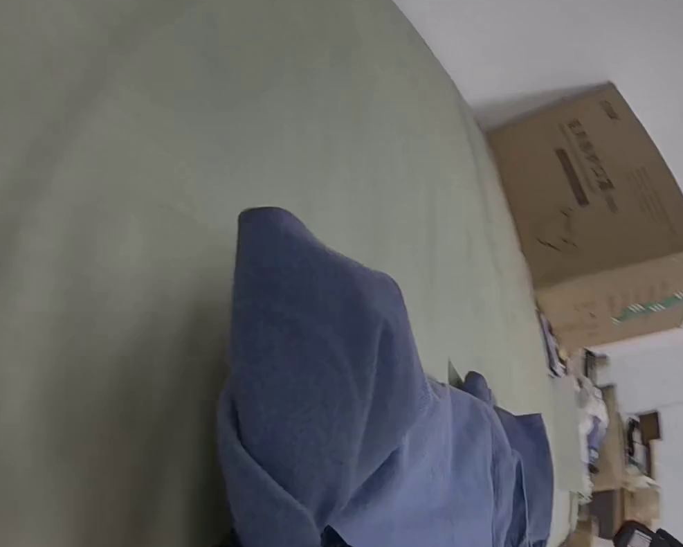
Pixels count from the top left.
What is the depth value of the spot at pixel (329, 150)? Reply in plain English.
The camera is separated from the spot at pixel (329, 150) by 0.239 metres.
Is it the spot at pixel (607, 283) or the spot at pixel (268, 75) that's closer to the camera? Reply in plain English.
Of the spot at pixel (607, 283) and the spot at pixel (268, 75), nearest the camera position is the spot at pixel (268, 75).
Say which is more distant from the camera: the spot at pixel (490, 135) or the spot at pixel (615, 323). Reply in plain English.
Of the spot at pixel (490, 135) and the spot at pixel (615, 323), the one with the larger depth is the spot at pixel (490, 135).
What distance separates the spot at pixel (596, 346) from the camera? Reply in plain English.
Measured from the camera, the spot at pixel (596, 346) is 1.193 metres away.
is the camera less than 0.5 metres away from the spot at pixel (322, 143)
Return a boolean.
True
Can you estimate how far the spot at pixel (322, 143) is from the spot at pixel (607, 283)? Reply in plain English.
The estimated distance from the spot at pixel (322, 143) to the spot at pixel (607, 283) is 0.936 metres.
Report the point-to-point distance between the spot at pixel (596, 346) and the spot at pixel (490, 135). Reply in plain English.
The real-world distance between the spot at pixel (596, 346) and the spot at pixel (490, 135) is approximately 0.786 metres.
